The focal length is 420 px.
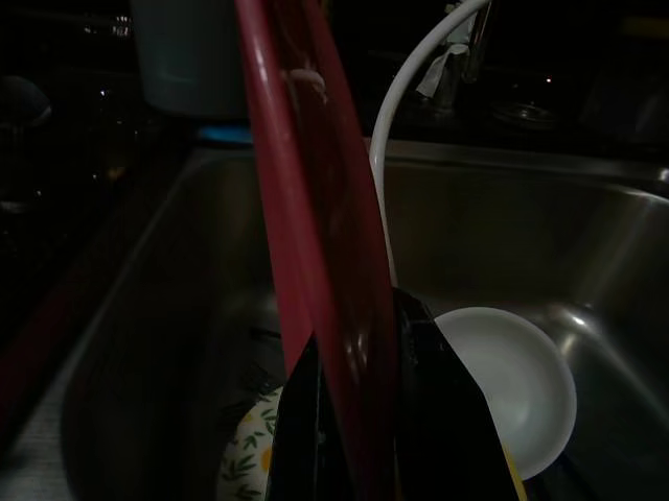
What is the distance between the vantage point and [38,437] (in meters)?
0.162

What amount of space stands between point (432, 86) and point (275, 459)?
437mm

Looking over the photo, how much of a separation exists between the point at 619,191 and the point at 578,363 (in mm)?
181

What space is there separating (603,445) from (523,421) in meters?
0.095

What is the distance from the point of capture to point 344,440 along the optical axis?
0.063m

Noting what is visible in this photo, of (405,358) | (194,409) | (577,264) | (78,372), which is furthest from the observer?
(577,264)

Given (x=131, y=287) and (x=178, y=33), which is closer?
(x=131, y=287)

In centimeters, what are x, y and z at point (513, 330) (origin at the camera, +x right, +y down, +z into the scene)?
(16.4, 8.0, 38.0)

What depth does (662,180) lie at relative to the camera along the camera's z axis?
1.420 feet

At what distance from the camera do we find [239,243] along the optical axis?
0.405 m

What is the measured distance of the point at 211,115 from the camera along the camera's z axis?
381mm

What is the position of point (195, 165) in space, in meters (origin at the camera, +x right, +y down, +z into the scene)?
(-0.111, -0.063, 0.351)

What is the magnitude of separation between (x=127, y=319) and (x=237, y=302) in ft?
0.612

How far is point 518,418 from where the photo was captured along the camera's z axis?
34.2cm

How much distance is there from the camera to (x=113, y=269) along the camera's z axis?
0.771 feet

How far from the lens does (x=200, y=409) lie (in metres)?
0.336

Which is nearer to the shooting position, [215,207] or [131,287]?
[131,287]

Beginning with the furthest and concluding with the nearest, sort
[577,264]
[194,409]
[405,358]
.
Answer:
1. [577,264]
2. [194,409]
3. [405,358]

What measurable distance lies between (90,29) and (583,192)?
0.539 metres

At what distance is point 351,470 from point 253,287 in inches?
15.00

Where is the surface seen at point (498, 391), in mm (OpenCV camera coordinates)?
(142, 128, 357)

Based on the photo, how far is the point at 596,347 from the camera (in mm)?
449

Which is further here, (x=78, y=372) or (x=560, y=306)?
(x=560, y=306)
